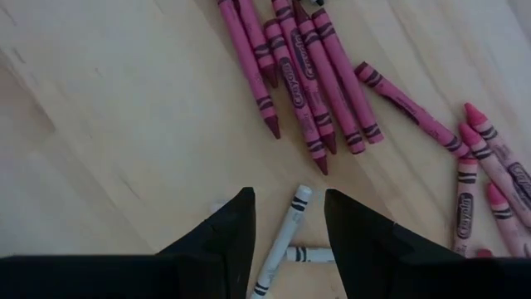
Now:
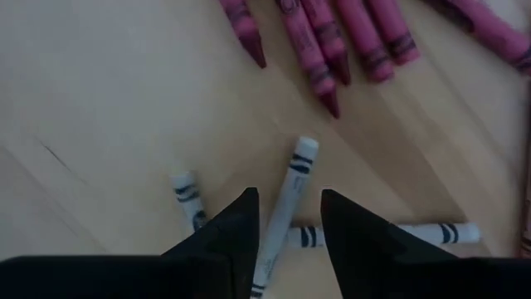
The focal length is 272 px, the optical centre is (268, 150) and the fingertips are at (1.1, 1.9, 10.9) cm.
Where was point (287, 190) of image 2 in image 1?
[288, 221]
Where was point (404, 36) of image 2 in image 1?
[373, 125]
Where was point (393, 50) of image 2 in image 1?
[366, 134]
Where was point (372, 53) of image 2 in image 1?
[352, 135]
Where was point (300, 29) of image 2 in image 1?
[305, 118]
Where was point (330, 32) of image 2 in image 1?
[325, 120]
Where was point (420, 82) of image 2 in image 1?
[384, 155]
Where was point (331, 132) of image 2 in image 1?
[322, 184]
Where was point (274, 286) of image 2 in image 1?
[275, 287]
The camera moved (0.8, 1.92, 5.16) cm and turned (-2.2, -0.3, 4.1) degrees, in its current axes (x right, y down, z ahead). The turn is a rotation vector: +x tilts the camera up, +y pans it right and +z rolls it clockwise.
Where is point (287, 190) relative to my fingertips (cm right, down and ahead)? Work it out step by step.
In image 1: (288, 221)
Lens distortion: small
Without the rotation = (288, 221) rotated by (2.2, 0.3, -4.1) degrees = (294, 208)
Disparity in y = 208 - 190 = 18 px
Pixels from centre = 208 - 150 = 58 px
Depth = (focal length * move down - pixels from centre * move ahead) / disparity = (272 * 1.92 - 58 * 5.16) / 18 = (522.24 - 299.28) / 18 = 222.96 / 18 = 12.4 cm
Right of the camera = (x - centre x) * depth / focal length = (287 - 268) * 12.4 / 272 = 0.9 cm
Down from the camera = (y - centre y) * depth / focal length = (190 - 150) * 12.4 / 272 = 1.8 cm
From the fingertips = (right, down, depth) - fingertips = (0.9, 1.8, 12.4) - (1.1, 1.9, 10.9) = (-0.2, -0.1, 1.5) cm
Between the fingers? maybe
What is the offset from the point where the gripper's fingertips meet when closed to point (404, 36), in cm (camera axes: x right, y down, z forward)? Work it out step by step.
In image 1: (373, 125)
Lens distortion: small
Without the rotation = (373, 125) rotated by (2.2, 0.3, -4.1) degrees = (373, 107)
Disparity in y = 107 - 36 = 71 px
Pixels from centre = 107 - 150 = -43 px
Depth = (focal length * move down - pixels from centre * move ahead) / disparity = (272 * 1.92 - (-43) * 5.16) / 71 = (522.24 - (-221.88)) / 71 = 744.12 / 71 = 10.5 cm
Right of the camera = (x - centre x) * depth / focal length = (404 - 268) * 10.5 / 272 = 5.2 cm
Down from the camera = (y - centre y) * depth / focal length = (36 - 150) * 10.5 / 272 = -4.4 cm
From the fingertips = (right, down, depth) - fingertips = (5.2, -4.4, 10.5) - (1.1, 1.9, 10.9) = (4.1, -6.3, -0.4) cm
Between the fingers? no
